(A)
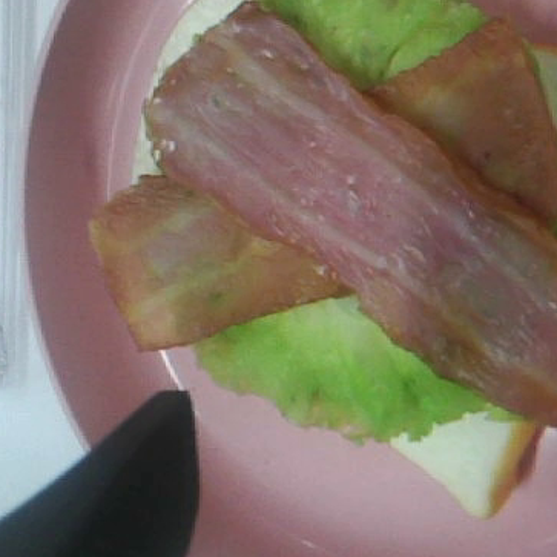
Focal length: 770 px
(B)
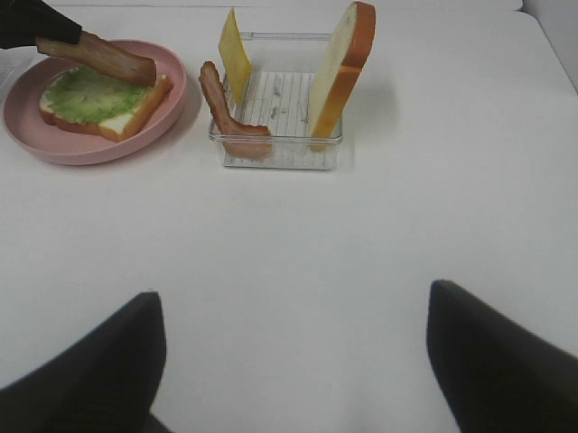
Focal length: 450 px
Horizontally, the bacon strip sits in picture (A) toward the right.
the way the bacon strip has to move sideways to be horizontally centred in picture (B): right.
